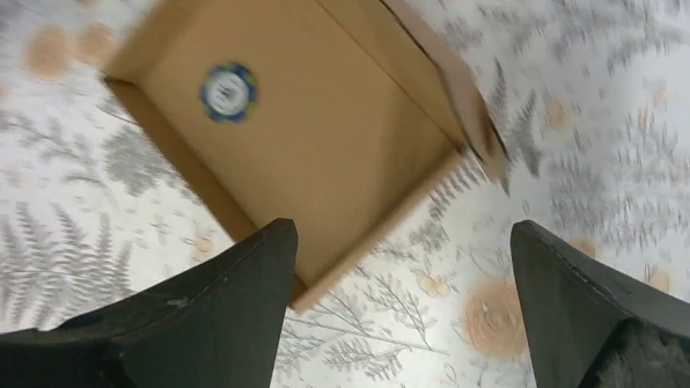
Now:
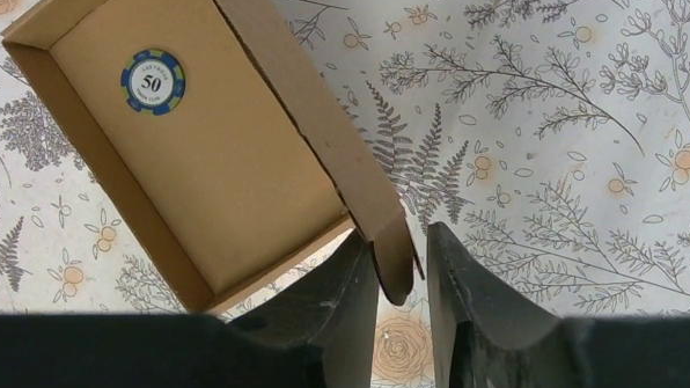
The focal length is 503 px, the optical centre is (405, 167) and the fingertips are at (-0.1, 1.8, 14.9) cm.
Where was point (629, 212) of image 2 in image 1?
out of view
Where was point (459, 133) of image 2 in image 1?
[524, 87]
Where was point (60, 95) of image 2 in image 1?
[151, 119]
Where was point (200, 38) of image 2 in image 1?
[267, 45]
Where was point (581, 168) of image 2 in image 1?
[661, 97]
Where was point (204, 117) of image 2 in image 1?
[277, 116]
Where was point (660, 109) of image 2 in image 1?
out of view
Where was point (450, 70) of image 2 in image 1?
[505, 26]
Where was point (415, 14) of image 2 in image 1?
out of view
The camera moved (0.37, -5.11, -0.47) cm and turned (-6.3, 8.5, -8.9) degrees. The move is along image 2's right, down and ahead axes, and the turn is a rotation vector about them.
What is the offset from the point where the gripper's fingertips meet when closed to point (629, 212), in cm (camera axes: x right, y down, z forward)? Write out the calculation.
In image 1: out of view, so can't triangulate
Depth ≈ 29.3 cm
Right of the camera = (x - centre x) * depth / focal length = (629 - 405) * 29.3 / 503 = 13.0 cm
Down from the camera = (y - centre y) * depth / focal length = (212 - 167) * 29.3 / 503 = 2.6 cm
From the fingertips = (right, down, depth) - fingertips = (13.0, 2.6, 29.3) - (-0.1, 1.8, 14.9) = (13.1, 0.8, 14.4) cm
Between the fingers? no
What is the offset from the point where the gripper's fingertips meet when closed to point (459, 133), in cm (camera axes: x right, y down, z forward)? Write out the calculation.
In image 1: (524, 87)
Lens distortion: small
Corrected for the turn = (524, 87) rotated by (6.3, -8.5, 8.9) degrees = (464, 46)
Disparity in y = 46 - 133 = -87 px
Pixels from centre = 46 - 167 = -121 px
Depth = (focal length * move down - pixels from centre * move ahead) / disparity = (503 * (-5.11) - (-121) * (-0.47)) / (-87) = (-2570.33 - 56.87) / (-87) = -2627.2 / (-87) = 30.2 cm
Right of the camera = (x - centre x) * depth / focal length = (459 - 405) * 30.2 / 503 = 3.2 cm
Down from the camera = (y - centre y) * depth / focal length = (133 - 167) * 30.2 / 503 = -2.0 cm
From the fingertips = (right, down, depth) - fingertips = (3.2, -2.0, 30.2) - (-0.1, 1.8, 14.9) = (3.3, -3.8, 15.3) cm
Between the fingers? no
